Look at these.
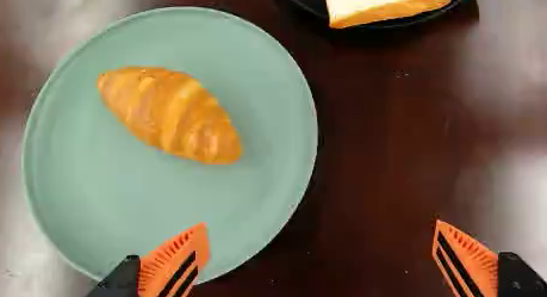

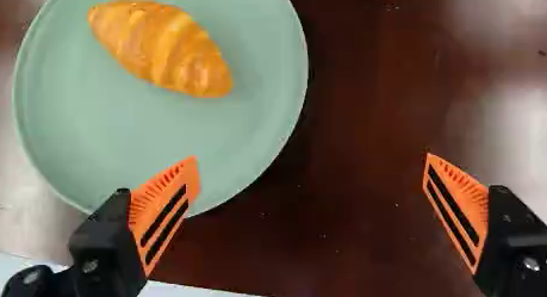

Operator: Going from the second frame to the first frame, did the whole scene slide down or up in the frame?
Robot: down
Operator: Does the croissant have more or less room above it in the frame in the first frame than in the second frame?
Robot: more
